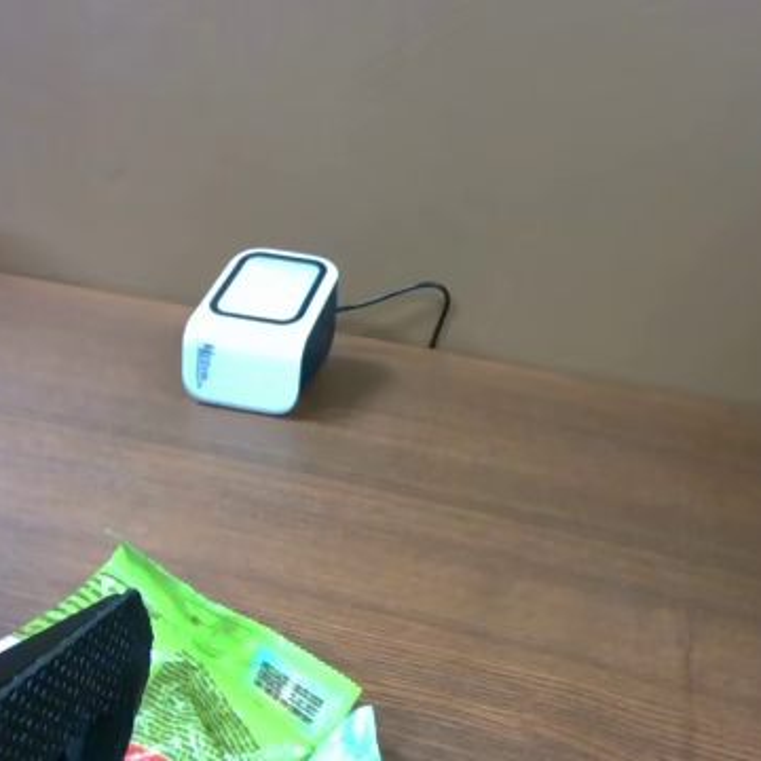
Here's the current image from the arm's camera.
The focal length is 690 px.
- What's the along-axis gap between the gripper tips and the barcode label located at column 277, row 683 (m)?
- Around 0.119 m.
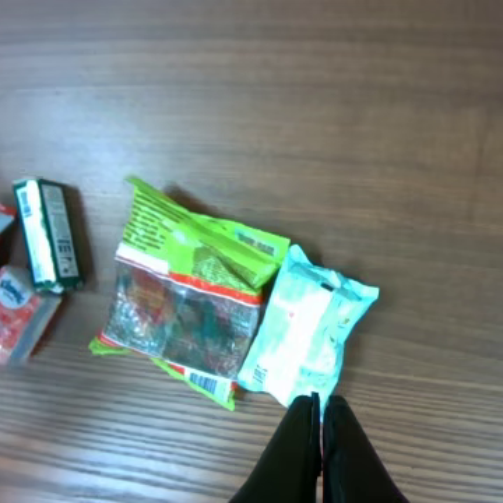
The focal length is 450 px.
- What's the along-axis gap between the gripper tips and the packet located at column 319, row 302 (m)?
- Around 0.227 m.
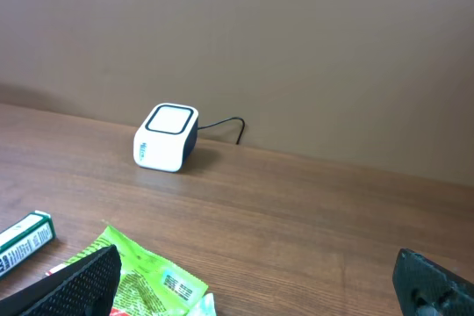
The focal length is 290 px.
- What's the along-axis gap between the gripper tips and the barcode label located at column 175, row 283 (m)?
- Around 0.119 m.
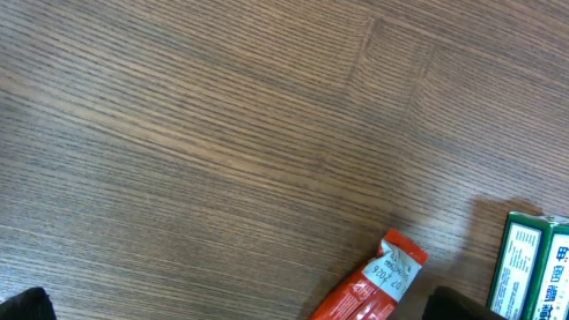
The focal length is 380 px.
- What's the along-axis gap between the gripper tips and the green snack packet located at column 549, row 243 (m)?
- Around 0.088 m.
